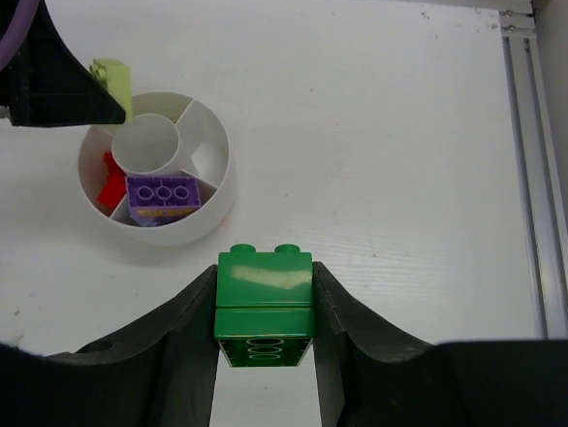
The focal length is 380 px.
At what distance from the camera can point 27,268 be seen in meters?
0.43

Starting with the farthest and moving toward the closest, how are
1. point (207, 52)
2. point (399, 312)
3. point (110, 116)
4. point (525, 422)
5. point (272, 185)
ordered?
point (207, 52)
point (272, 185)
point (399, 312)
point (110, 116)
point (525, 422)

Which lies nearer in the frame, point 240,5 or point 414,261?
point 414,261

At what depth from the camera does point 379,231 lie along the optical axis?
1.472 feet

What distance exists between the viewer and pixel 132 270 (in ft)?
1.40

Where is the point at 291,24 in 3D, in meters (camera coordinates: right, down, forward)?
(0.010, -0.268, 0.549)

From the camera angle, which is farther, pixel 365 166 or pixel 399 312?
pixel 365 166

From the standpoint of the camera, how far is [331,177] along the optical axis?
47.0cm

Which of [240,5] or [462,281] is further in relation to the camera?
[240,5]

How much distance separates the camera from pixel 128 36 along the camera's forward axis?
536 millimetres

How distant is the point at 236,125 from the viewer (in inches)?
19.36

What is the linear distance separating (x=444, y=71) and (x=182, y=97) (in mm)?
358

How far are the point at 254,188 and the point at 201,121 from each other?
0.332ft

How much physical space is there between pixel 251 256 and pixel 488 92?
51.0 cm

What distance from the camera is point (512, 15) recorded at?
0.57 meters

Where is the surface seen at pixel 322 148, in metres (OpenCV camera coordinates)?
(0.048, -0.081, 0.483)

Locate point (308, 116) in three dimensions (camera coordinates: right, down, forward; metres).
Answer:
(0.032, -0.124, 0.498)

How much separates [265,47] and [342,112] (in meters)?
0.15

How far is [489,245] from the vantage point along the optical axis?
44.6 centimetres

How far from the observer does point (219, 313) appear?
12.2cm

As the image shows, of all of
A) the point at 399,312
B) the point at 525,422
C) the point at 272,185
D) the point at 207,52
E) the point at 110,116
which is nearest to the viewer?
the point at 525,422

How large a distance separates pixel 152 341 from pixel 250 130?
1.428ft

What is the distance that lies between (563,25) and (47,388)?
707 mm
